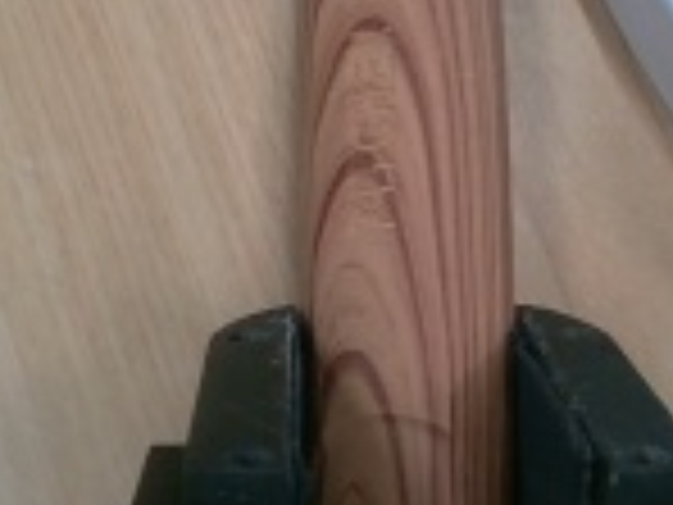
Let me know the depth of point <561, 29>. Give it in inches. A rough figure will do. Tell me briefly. Point <561, 29> lies at roughly 5 inches from the camera.
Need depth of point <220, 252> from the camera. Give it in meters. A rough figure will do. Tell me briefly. In this image, the depth of point <220, 252> is roughly 0.12 meters.
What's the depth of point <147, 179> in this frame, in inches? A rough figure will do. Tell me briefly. From the viewpoint of this photo, point <147, 179> is 5 inches away.
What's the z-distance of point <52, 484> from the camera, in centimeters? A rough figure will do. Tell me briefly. Point <52, 484> is at a depth of 11 centimeters.
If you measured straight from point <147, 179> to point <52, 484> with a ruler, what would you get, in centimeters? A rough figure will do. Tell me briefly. Point <52, 484> lies at a distance from point <147, 179> of about 4 centimeters.
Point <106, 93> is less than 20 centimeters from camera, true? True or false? True.
